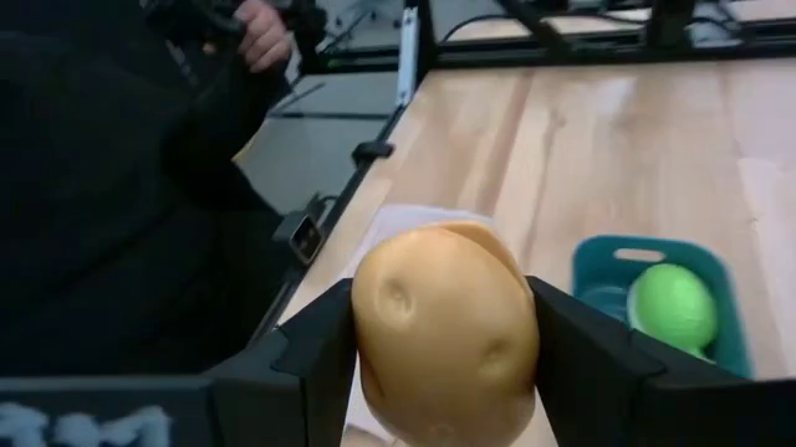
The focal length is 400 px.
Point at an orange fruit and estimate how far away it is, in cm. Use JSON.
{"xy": [445, 329], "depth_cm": 7.7}
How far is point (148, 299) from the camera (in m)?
0.63
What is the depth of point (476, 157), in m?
0.52
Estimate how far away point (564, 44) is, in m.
0.61
